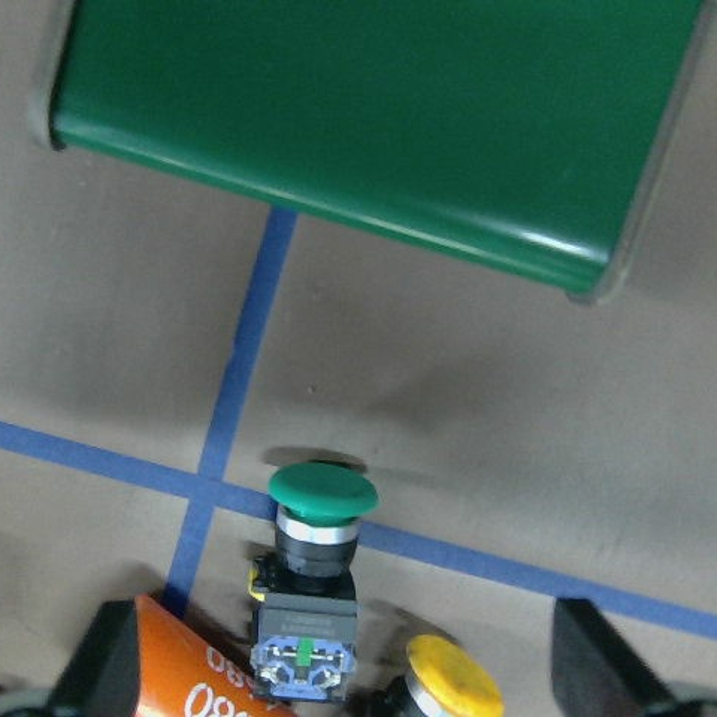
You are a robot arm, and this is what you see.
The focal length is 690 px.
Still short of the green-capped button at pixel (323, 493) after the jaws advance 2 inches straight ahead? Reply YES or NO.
YES.
